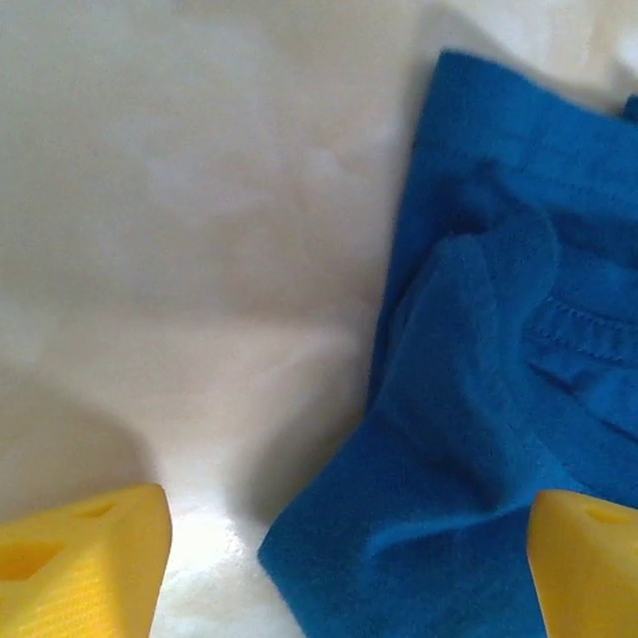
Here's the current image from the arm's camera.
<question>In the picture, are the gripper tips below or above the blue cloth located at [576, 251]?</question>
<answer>below</answer>
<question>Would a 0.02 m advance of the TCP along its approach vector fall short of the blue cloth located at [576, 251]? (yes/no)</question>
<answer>yes</answer>
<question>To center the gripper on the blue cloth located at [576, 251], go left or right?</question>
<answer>right</answer>
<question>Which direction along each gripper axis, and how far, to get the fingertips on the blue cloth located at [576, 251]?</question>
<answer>right 0.053 m, up 0.034 m, forward 0.048 m</answer>
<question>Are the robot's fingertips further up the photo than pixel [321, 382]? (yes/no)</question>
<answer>no</answer>
